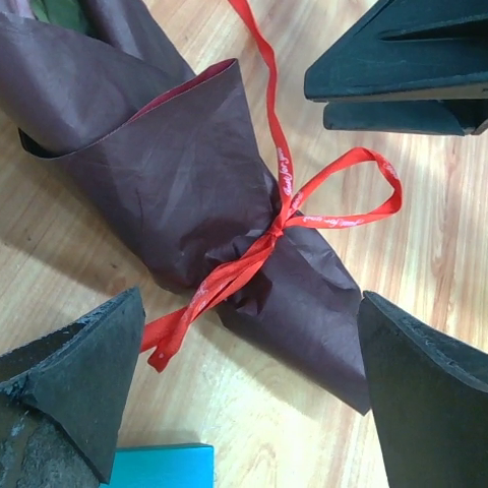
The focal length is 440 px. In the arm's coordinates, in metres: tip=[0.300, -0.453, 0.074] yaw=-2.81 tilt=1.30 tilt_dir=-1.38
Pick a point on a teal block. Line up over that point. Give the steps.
Teal block: pixel (163, 467)
Spot straight below the gripper: (187, 328)
Gap right in the image ≈ -0.011 m
Gap up in the image ≈ -0.056 m
Image right, in the arm's axes = (cos(yaw), sin(yaw)) = (cos(-2.81), sin(-2.81)) = (-0.946, -0.326)
Image up, in the arm's axes = (-sin(yaw), cos(yaw)) = (0.326, -0.946)
Move = gap right · image right + gap up · image up = -0.011 · (-0.946, -0.326) + (-0.056) · (0.326, -0.946) = (-0.008, 0.057) m
New position = tip + move = (0.300, -0.453) + (-0.008, 0.057) = (0.292, -0.396) m
Distance to move = √((-0.008)² + 0.057²) = 0.058 m
Lined up already (within 0.02 m)? 0.058 ≥ 0.02, so no
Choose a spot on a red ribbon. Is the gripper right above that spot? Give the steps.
Red ribbon: pixel (325, 203)
Spot straight below the gripper: (187, 328)
Gap right in the image ≈ 0.082 m
Gap up in the image ≈ 0.084 m
Image right, in the arm's axes = (cos(yaw), sin(yaw)) = (cos(-2.81), sin(-2.81)) = (-0.946, -0.326)
Image up, in the arm's axes = (-sin(yaw), cos(yaw)) = (0.326, -0.946)
Move = gap right · image right + gap up · image up = 0.082 · (-0.946, -0.326) + 0.084 · (0.326, -0.946) = (-0.050, -0.106) m
New position = tip + move = (0.300, -0.453) + (-0.050, -0.106) = (0.250, -0.559) m
Distance to move = √((-0.050)² + (-0.106)²) = 0.117 m
Lined up (within 0.02 m)? 0.117 ≥ 0.02, so no
